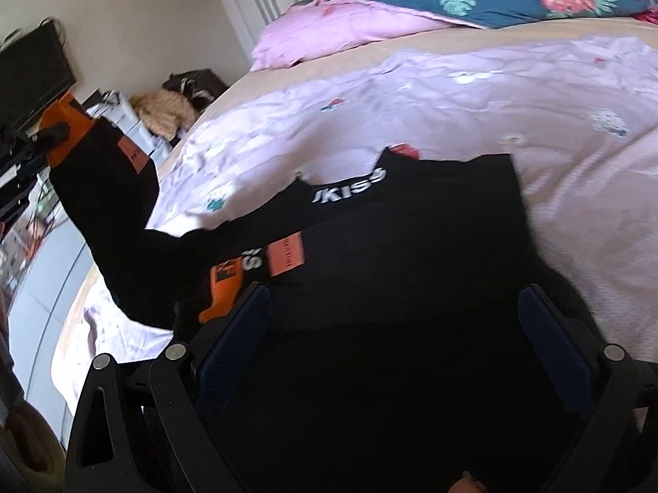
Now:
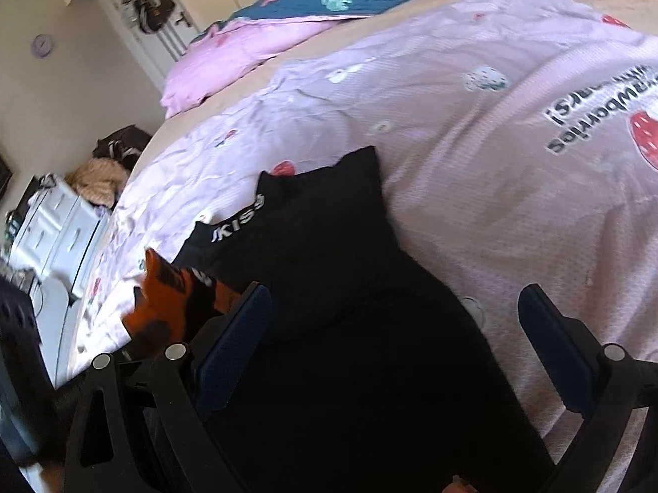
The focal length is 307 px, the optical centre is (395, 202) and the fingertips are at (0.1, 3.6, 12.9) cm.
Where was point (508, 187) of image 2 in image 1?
[630, 225]
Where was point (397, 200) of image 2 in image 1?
[536, 211]
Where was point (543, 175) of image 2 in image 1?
[656, 223]
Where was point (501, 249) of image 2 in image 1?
[625, 276]
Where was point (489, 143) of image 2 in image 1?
[615, 182]
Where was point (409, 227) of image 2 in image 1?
[546, 238]
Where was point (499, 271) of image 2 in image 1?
[625, 294]
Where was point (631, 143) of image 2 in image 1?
out of view
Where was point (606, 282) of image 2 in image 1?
out of view
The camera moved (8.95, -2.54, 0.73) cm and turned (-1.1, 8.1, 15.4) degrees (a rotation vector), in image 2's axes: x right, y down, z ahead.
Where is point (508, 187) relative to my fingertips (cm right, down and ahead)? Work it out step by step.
Match in image 1: (630, 225)
Lens distortion: too large to triangulate
Depth by eye ≈ 25.0 cm
Right of the camera ≈ 9.7 cm
Down from the camera ≈ -1.3 cm
From the fingertips = (right, down, depth) - fingertips = (9.7, -1.3, 25.0) - (0.1, 3.6, 12.9) = (9.6, -4.9, 12.1) cm
Between the fingers? no
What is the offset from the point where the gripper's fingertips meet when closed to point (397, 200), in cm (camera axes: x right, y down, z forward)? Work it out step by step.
Match in image 1: (536, 211)
Lens distortion: too large to triangulate
Depth by eye ≈ 28.5 cm
Right of the camera = (x - centre x) · depth / focal length = (397 - 395) · 28.5 / 307 = 0.2 cm
Down from the camera = (y - centre y) · depth / focal length = (200 - 202) · 28.5 / 307 = -0.2 cm
From the fingertips = (right, down, depth) - fingertips = (0.2, -0.2, 28.5) - (0.1, 3.6, 12.9) = (0.1, -3.8, 15.6) cm
Between the fingers? no
